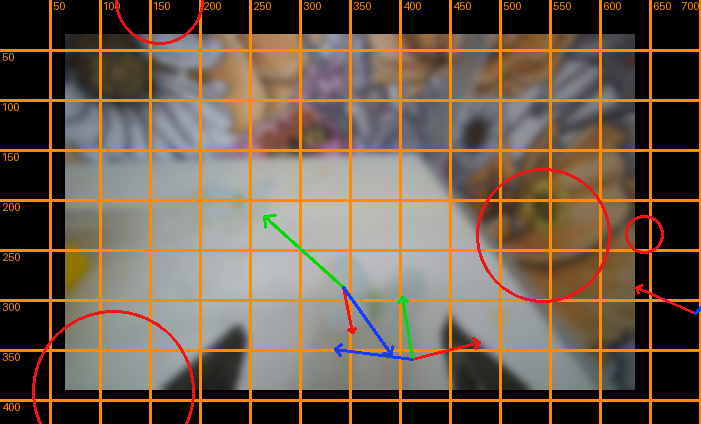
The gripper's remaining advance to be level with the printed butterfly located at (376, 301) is 3.3 inches.
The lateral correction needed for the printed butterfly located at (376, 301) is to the right.
